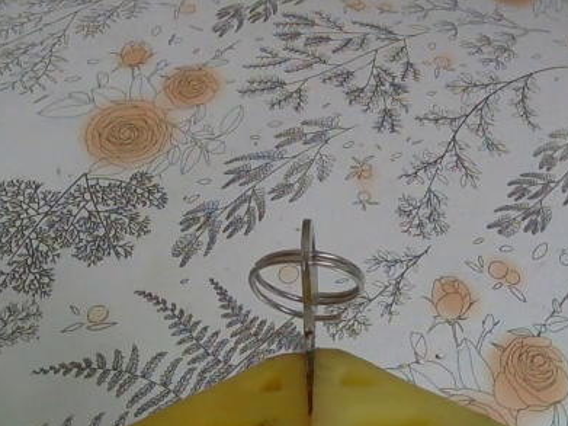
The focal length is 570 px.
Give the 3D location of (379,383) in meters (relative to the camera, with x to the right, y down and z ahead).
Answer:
(0.014, 0.024, 0.081)

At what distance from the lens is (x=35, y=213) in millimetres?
238

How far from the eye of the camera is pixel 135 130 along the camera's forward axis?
267 mm

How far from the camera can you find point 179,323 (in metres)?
0.214

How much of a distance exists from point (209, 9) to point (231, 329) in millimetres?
195

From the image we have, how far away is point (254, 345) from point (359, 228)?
0.068m

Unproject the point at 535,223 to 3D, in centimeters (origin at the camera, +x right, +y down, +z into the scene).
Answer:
(11.2, 0.4, 25.0)

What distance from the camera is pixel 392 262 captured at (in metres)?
0.234

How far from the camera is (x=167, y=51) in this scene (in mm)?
300

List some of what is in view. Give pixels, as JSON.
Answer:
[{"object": "thin key", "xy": [307, 327]}]

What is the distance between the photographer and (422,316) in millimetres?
221

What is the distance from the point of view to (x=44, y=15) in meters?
0.311

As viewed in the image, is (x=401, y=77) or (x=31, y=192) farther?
(x=401, y=77)

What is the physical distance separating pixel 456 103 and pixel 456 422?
0.807ft

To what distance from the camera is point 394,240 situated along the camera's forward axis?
0.788ft

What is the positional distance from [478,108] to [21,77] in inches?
9.20

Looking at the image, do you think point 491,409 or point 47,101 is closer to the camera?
point 491,409

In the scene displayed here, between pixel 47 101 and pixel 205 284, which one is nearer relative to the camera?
pixel 205 284
